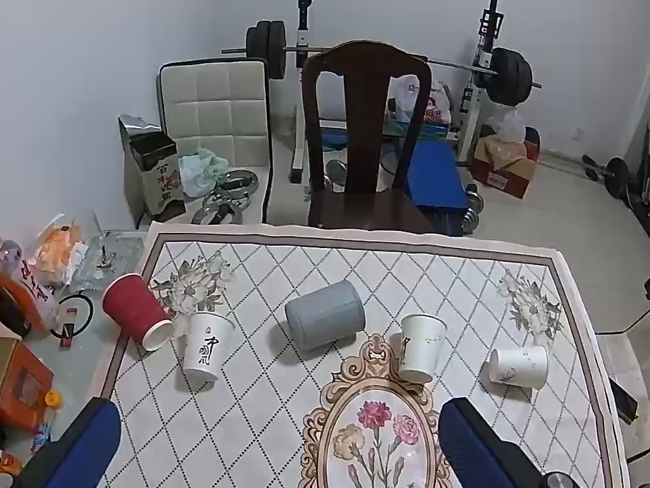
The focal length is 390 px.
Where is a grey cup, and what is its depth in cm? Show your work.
Pixel: (324, 315)
Edge pixels: (289, 332), (362, 304)
Apparent span = √((362 - 289)² + (332 - 304)²) = 78 px
True span ≈ 11.4 cm
Distance = focal length · true span / apparent span = 390 · 11.4 / 78 = 57.0 cm
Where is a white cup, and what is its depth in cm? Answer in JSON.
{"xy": [422, 346], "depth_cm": 52.3}
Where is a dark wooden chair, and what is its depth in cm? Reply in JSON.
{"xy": [365, 137], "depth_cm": 118.9}
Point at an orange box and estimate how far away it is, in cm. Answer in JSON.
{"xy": [6, 383], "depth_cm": 44.8}
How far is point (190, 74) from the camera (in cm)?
120.4
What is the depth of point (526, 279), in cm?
66.3
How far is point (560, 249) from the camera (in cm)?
168.5
